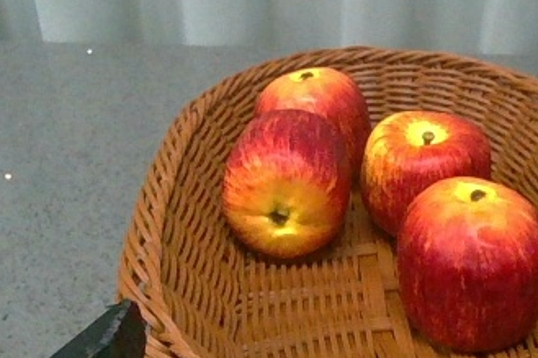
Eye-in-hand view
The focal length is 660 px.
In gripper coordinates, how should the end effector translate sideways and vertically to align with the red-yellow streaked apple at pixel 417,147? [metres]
right: 0.028 / down: 0.085
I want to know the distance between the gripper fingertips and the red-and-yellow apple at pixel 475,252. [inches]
6.4
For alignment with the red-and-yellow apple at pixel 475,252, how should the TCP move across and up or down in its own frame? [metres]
right: 0.042 / down: 0.087
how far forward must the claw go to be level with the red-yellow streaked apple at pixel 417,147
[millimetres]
215
